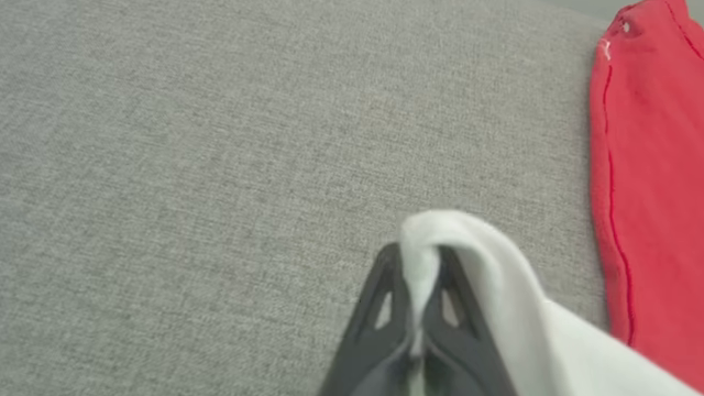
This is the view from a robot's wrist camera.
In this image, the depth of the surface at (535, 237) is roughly 18.0 cm.
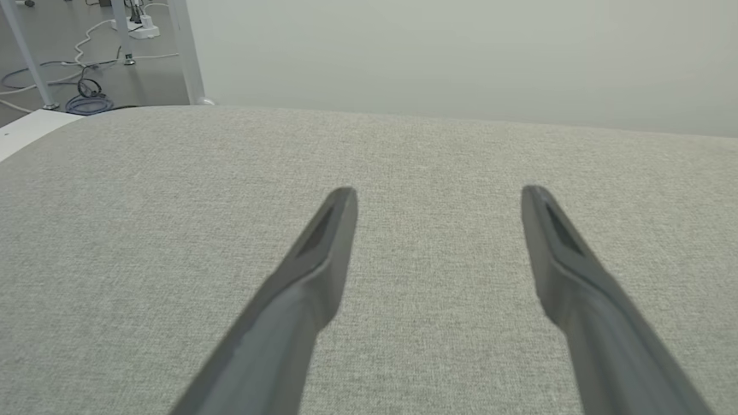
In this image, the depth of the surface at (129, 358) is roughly 22.6 cm.
